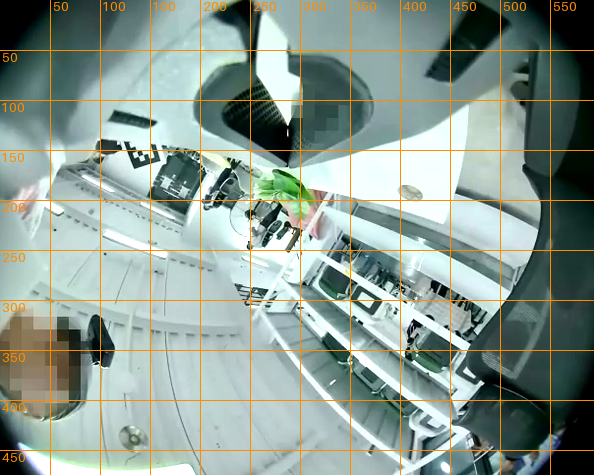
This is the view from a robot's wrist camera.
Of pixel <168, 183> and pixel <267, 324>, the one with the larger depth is pixel <168, 183>.
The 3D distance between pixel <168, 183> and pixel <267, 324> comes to 19.0 feet.
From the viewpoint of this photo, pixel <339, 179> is 1.4 feet away.
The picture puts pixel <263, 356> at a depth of 5.8 feet.
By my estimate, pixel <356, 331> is 3.8 feet from the camera.
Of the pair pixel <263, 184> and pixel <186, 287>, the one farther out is pixel <186, 287>.
